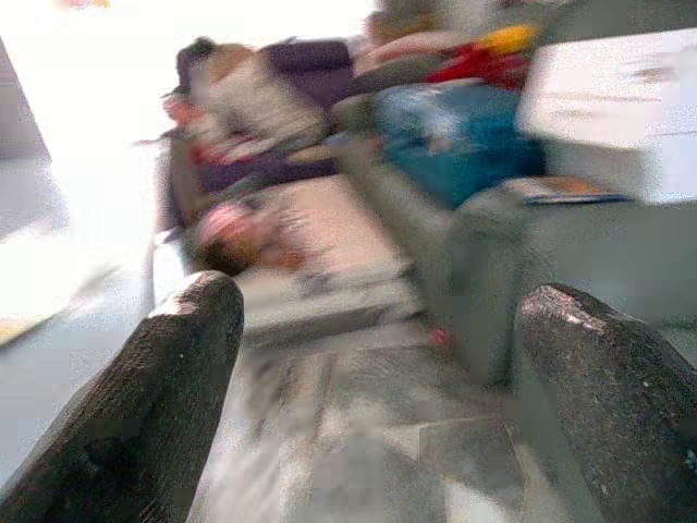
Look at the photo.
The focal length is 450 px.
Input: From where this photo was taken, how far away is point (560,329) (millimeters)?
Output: 86 mm
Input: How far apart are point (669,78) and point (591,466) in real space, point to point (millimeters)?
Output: 873 mm
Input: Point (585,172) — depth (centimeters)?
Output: 93.8 cm
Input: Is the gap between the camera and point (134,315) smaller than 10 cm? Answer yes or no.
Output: no
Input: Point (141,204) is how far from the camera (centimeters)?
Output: 57.7 cm
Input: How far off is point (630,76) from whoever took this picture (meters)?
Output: 0.784 m
